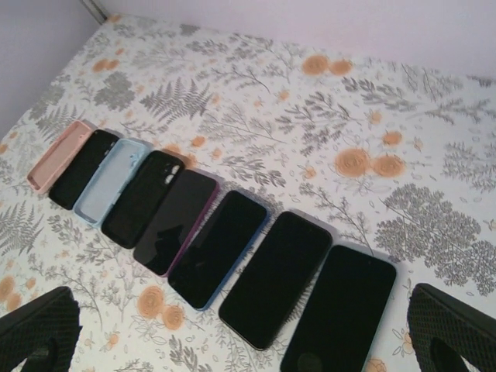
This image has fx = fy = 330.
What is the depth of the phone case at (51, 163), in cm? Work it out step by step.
Actual span ~ 15.8 cm
Edges: (32, 188), (84, 122)
Apparent span = sqrt((84 - 32)**2 + (188 - 122)**2) = 84 px
Distance = focal length * actual span / apparent span = 330 * 15.8 / 84 = 62.1 cm
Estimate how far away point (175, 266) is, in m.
0.421
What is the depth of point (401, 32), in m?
0.399
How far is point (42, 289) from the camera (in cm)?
50.2
